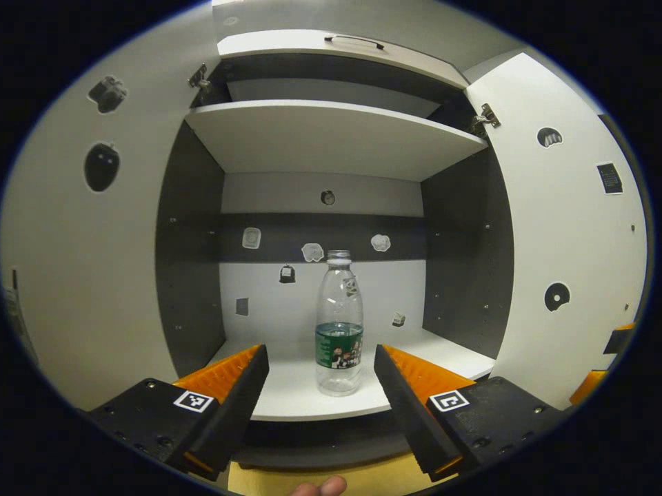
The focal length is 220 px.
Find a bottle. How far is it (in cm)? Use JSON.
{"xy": [339, 302], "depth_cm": 25.8}
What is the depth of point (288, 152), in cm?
37.3
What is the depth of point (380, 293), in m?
0.491
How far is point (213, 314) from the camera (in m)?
0.380
